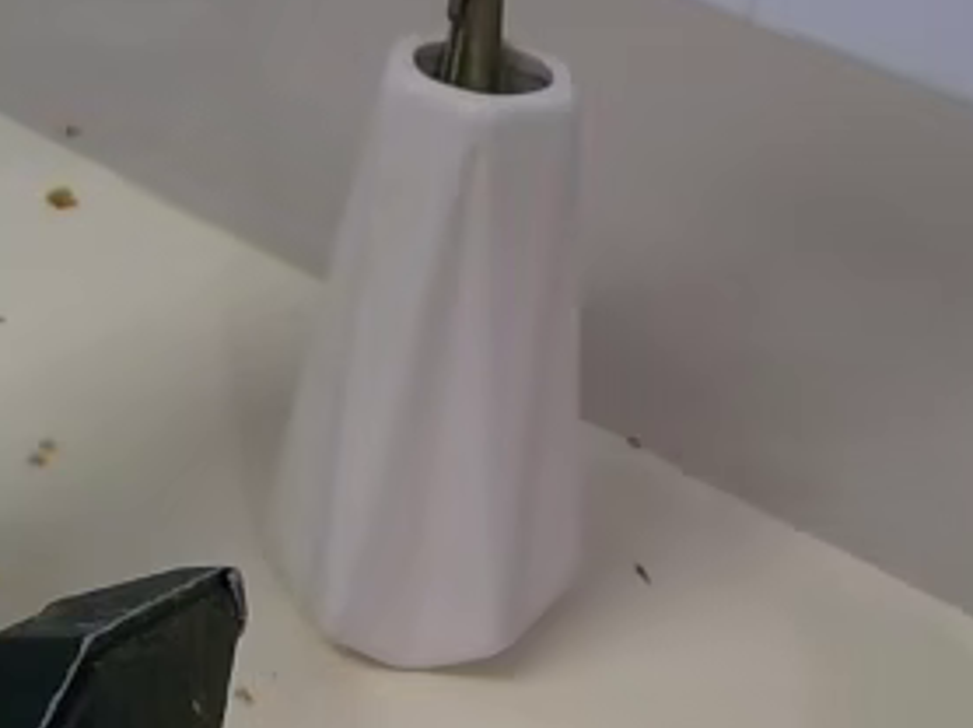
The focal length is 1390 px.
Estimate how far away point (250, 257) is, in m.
0.504
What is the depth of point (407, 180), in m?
0.290
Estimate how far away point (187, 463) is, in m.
0.404
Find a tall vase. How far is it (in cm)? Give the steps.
Pixel: (425, 484)
Edge pixels: (427, 43), (427, 666)
Size in the image = 666 − 43 = 623 px
True size ≈ 14.9 cm
Depth = focal length × true size ÷ size in the image = 1390 × 14.9 ÷ 623 = 33.2 cm
